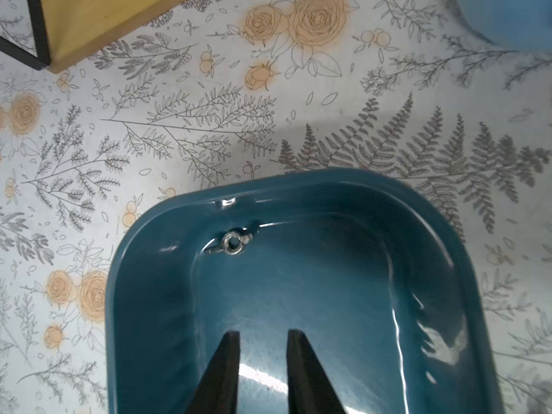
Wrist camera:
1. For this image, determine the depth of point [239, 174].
Point [239, 174] has a depth from the camera of 18.6 cm.
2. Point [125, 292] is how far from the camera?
The distance from the camera to point [125, 292] comes out to 13.0 cm.
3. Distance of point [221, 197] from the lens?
The depth of point [221, 197] is 11.6 cm.
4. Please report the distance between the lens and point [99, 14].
Seen from the camera, point [99, 14] lies at a depth of 20.7 cm.
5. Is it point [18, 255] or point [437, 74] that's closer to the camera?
When point [18, 255] and point [437, 74] are compared by distance to the camera, the closer is point [437, 74].
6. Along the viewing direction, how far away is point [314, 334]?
Seen from the camera, point [314, 334] lies at a depth of 16.6 cm.
